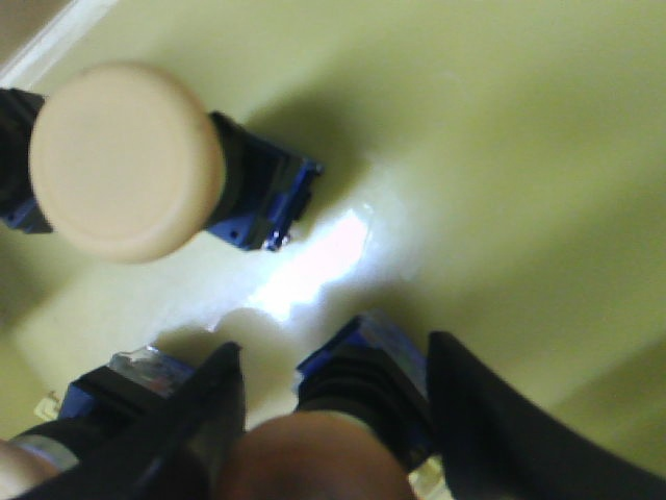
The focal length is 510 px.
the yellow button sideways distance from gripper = Left: 3.9 cm
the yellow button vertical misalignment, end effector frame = Up: 4.9 cm
